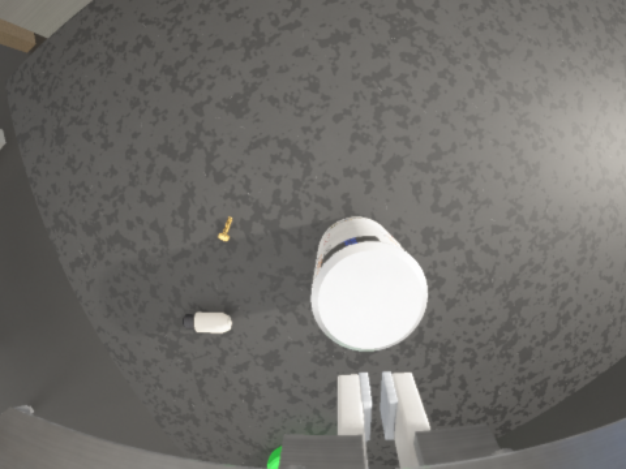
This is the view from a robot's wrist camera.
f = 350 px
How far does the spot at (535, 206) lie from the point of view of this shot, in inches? 11.5 in.
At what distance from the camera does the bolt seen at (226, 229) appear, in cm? 30.4 cm.
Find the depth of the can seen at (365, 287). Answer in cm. 18.6 cm.
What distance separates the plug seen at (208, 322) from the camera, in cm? 30.6 cm.
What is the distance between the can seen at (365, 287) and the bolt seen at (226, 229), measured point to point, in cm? 16.1 cm.
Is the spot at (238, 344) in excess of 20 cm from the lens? Yes.
